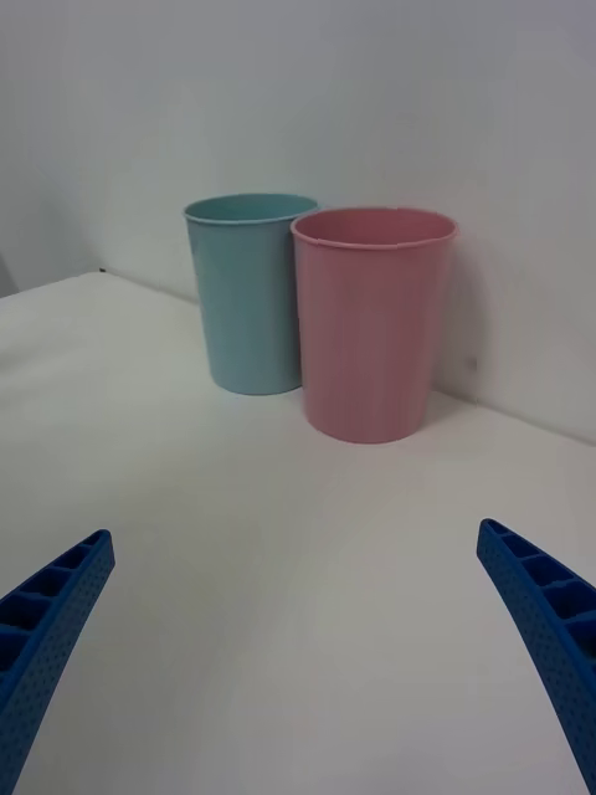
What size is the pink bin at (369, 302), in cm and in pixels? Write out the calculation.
True size ≈ 26.4 cm
Edge pixels: (374, 208), (374, 441)
Size in the image = 441 − 208 = 233 px
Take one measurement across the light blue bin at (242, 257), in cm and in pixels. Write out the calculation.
True size ≈ 26.4 cm
Edge pixels: (250, 194), (250, 393)
Size in the image = 393 − 194 = 199 px
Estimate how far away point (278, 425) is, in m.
0.577
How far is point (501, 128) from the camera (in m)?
0.457
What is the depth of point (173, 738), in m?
0.301
